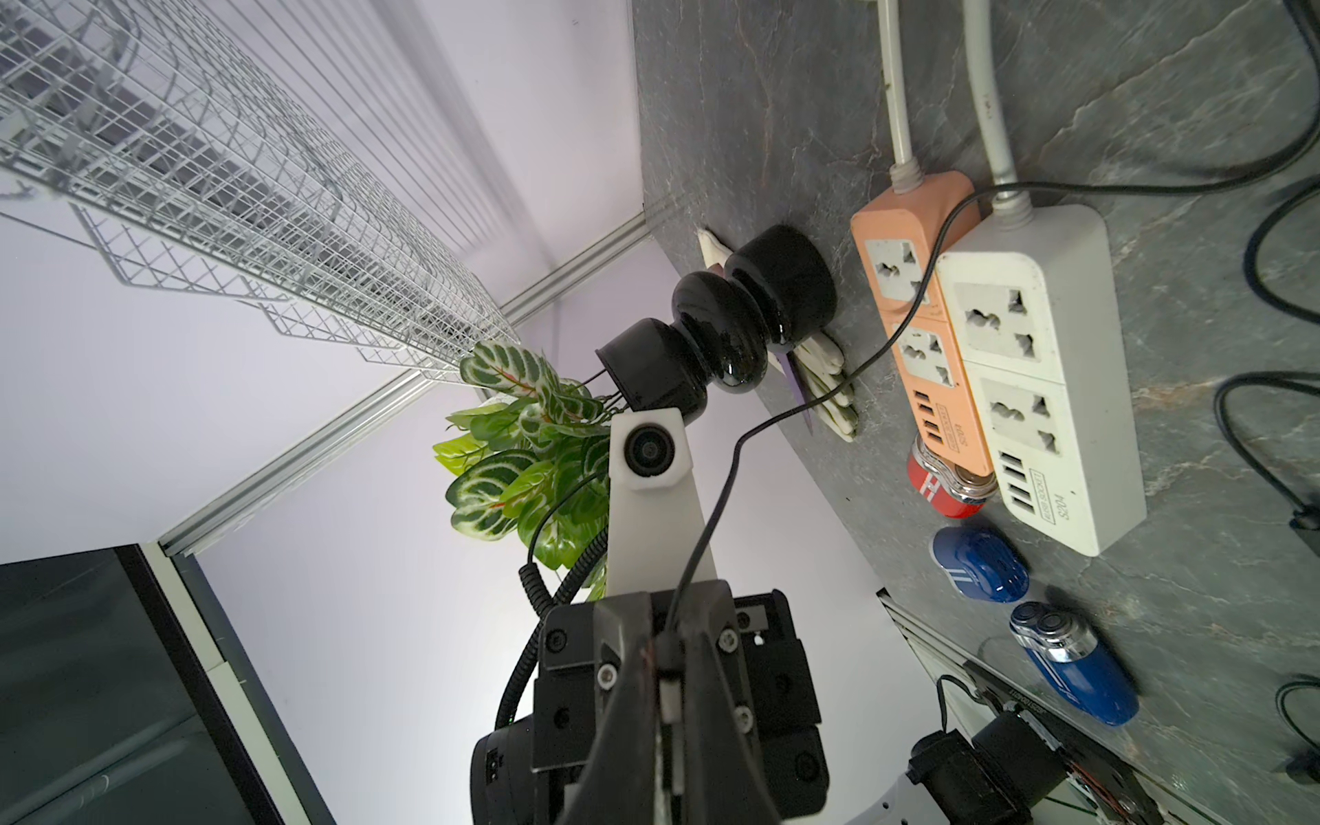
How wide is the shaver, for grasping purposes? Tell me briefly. My estimate is 0.046 metres.
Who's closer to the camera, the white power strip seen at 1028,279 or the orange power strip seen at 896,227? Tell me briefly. The white power strip is nearer.
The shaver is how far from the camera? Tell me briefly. Roughly 0.301 metres.
